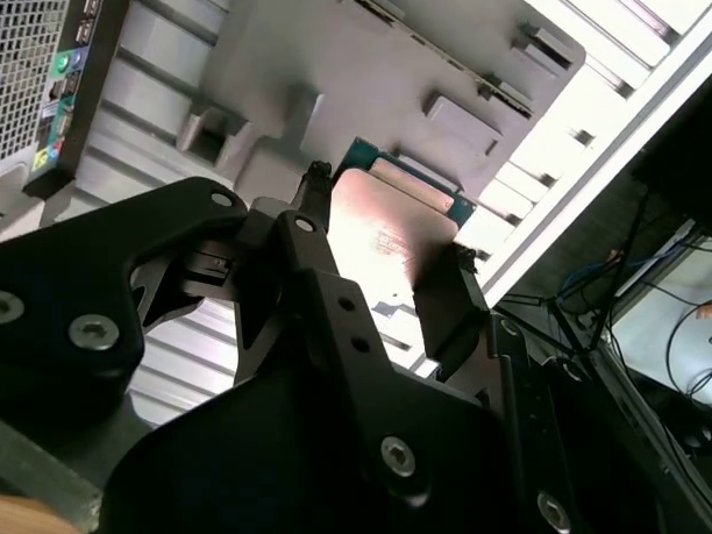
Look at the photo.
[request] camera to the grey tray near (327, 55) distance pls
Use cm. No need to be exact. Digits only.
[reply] 31
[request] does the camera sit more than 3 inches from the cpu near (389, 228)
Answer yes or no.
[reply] Yes.
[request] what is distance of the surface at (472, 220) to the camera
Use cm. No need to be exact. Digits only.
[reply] 38
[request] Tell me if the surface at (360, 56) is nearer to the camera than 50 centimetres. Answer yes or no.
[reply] Yes.
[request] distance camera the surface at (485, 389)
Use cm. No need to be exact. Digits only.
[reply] 10
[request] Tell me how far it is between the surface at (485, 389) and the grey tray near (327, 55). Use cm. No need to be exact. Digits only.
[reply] 27
